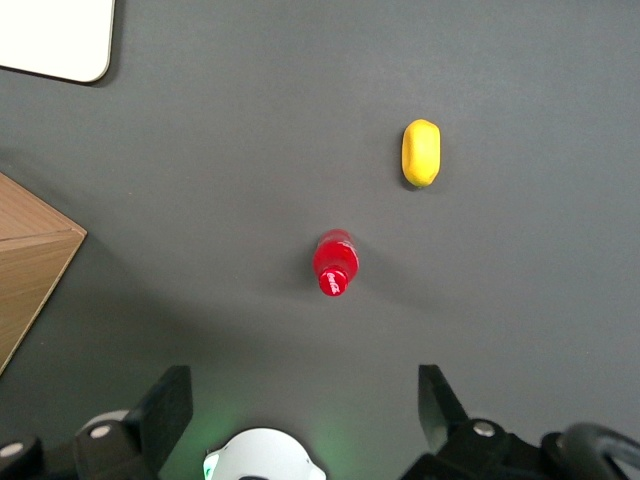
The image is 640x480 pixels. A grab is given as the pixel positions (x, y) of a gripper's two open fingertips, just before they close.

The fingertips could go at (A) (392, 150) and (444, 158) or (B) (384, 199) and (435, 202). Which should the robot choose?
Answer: A

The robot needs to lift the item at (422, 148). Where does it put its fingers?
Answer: [[394, 154], [443, 153]]

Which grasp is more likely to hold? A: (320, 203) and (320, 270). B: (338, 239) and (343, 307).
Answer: B

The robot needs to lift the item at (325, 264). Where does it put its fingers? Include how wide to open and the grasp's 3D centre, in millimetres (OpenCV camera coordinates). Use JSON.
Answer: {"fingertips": [[310, 263], [357, 280]], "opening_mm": 51, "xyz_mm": [9, 32, 389]}

